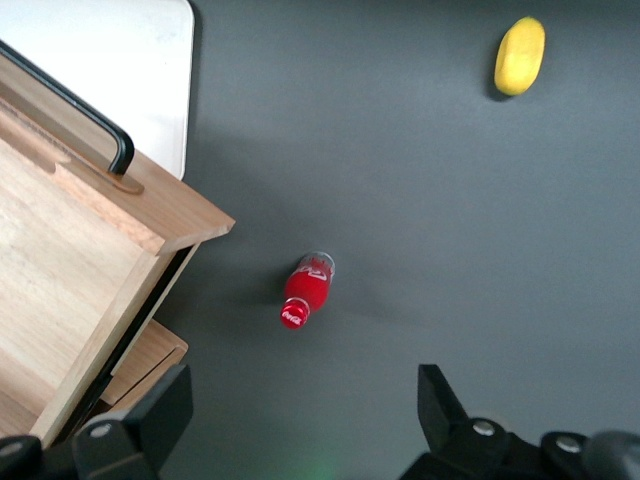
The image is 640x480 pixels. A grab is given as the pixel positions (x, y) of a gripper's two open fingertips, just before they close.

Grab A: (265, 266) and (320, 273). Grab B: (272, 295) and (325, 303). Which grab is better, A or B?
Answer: B

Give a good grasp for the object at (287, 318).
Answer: [[277, 297], [318, 315]]

